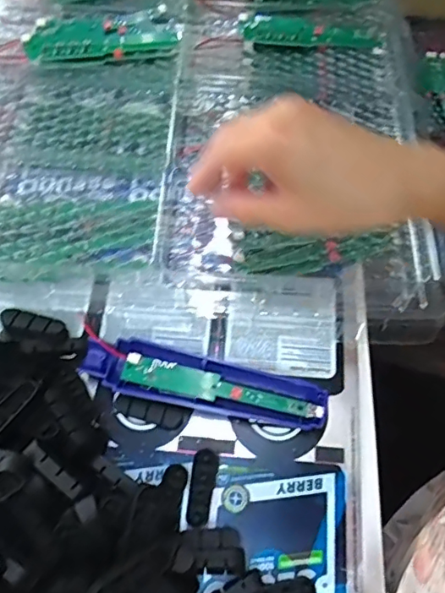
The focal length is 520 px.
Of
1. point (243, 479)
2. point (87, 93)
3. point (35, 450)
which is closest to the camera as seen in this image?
point (35, 450)

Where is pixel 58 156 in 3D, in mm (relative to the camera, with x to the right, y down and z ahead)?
(-141, -121, 448)

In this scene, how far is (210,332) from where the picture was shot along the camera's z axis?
395mm

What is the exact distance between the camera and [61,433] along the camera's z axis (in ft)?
1.108

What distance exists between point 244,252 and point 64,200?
0.512ft

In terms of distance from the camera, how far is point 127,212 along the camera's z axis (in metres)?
0.424

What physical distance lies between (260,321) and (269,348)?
0.022 m

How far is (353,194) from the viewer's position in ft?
0.888

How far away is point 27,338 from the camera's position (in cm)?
38.3

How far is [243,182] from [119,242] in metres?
0.146

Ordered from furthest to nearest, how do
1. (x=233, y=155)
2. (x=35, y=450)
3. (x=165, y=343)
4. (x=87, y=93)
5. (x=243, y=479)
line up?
(x=87, y=93), (x=165, y=343), (x=243, y=479), (x=35, y=450), (x=233, y=155)

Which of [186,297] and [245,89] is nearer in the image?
[186,297]

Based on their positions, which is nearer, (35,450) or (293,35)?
(35,450)

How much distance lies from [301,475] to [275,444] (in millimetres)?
26

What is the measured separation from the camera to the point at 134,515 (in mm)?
317

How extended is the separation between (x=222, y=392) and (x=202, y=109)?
285mm

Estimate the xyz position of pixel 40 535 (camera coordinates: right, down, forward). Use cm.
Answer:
(-10.4, 13.7, 30.8)

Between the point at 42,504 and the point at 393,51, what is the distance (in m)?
0.496

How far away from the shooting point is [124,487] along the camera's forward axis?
342 mm

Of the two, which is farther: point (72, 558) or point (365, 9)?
point (365, 9)

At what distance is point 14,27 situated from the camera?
1.720 ft

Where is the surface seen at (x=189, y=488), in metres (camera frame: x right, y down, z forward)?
(-0.022, 0.128, 0.351)

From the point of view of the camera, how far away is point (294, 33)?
19.87 inches
